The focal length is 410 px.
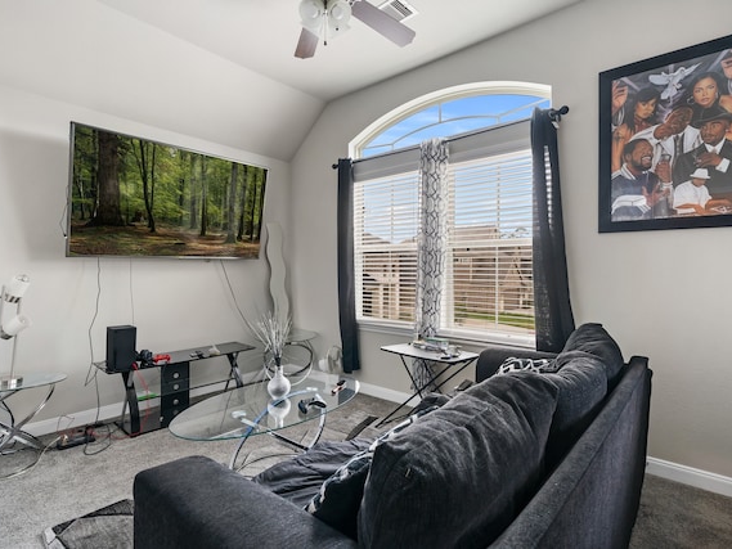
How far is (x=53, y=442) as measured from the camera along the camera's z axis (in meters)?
2.89

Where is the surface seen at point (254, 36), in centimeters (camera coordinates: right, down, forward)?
(-85, -180, 312)

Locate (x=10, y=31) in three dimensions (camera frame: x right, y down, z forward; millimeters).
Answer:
(-2291, -1569, 2657)

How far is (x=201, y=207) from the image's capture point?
12.4 ft

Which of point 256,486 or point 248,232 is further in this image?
point 248,232

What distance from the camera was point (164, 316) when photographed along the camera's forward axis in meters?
3.81

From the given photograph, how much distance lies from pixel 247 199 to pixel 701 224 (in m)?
3.58

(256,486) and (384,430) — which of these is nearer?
(256,486)

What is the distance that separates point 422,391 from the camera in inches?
134

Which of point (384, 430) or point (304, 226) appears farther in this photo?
point (304, 226)

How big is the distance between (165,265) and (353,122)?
7.47 feet

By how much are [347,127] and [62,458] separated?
358cm

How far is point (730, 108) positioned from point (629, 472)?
2.02 m

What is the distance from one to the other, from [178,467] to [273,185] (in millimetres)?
3834

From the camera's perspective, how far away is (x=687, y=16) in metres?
2.39

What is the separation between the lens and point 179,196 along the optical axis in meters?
3.61

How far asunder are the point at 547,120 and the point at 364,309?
2340mm

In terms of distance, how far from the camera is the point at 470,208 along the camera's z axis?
11.2 ft

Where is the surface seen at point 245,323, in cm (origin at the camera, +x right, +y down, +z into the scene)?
(-130, 53, 445)

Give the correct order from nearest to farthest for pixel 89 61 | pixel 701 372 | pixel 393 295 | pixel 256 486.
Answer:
1. pixel 256 486
2. pixel 701 372
3. pixel 89 61
4. pixel 393 295

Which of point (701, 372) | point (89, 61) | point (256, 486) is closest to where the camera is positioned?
point (256, 486)

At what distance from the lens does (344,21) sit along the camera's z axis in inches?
89.6

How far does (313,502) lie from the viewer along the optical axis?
1036 mm
